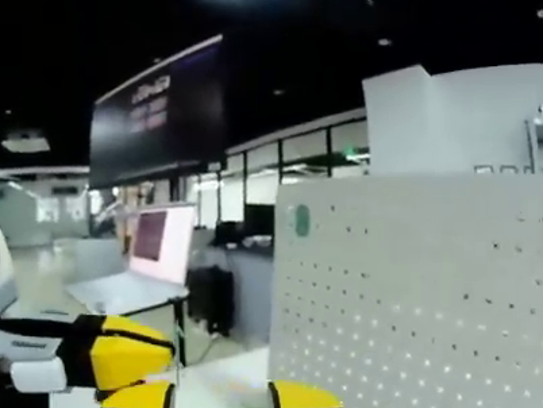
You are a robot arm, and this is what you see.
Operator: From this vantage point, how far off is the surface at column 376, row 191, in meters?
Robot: 0.31m or so.
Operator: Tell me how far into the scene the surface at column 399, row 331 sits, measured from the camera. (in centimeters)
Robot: The depth is 27cm.
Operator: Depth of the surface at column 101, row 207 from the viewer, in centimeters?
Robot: 415cm or so.
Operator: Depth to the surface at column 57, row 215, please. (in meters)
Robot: It's about 4.13m away.
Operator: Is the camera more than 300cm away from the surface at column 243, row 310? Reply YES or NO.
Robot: NO
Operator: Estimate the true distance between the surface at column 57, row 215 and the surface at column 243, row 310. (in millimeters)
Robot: Estimated: 4056mm.
